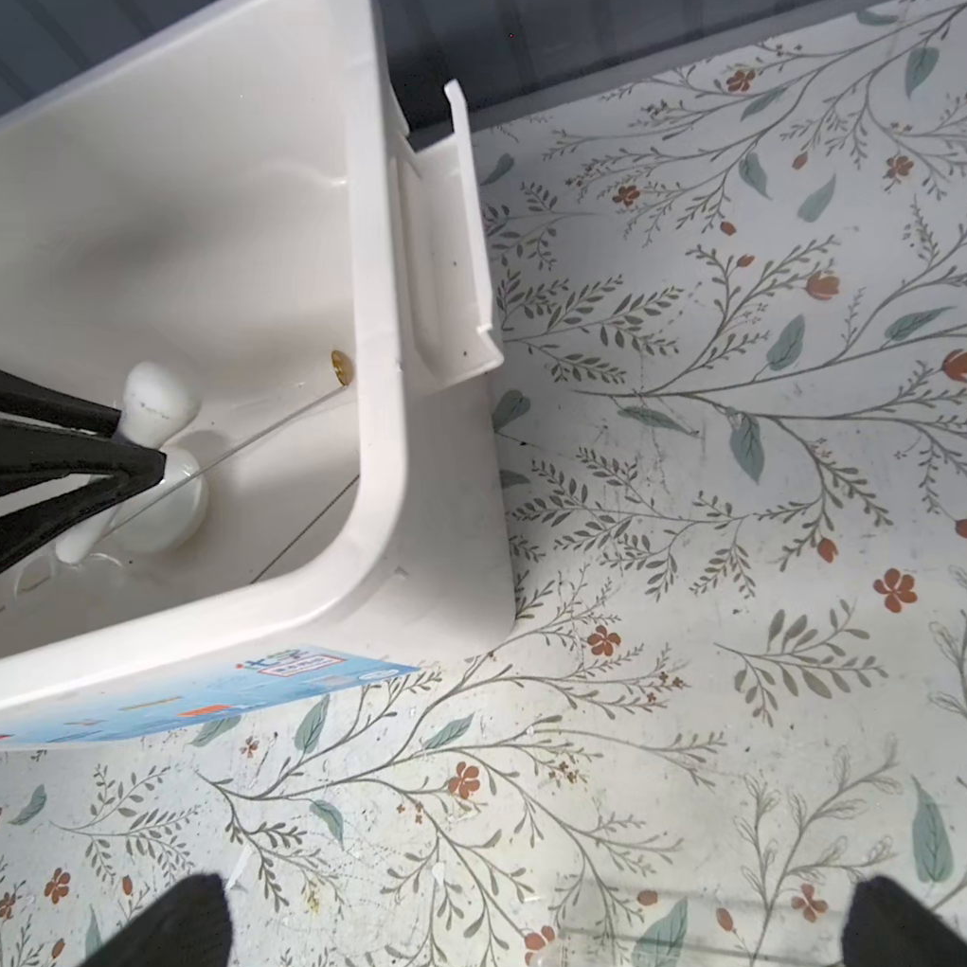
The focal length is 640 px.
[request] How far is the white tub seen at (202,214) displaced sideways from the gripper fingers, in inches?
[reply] Left: 6.0 in
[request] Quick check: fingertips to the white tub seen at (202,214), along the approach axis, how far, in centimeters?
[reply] 27.0 cm
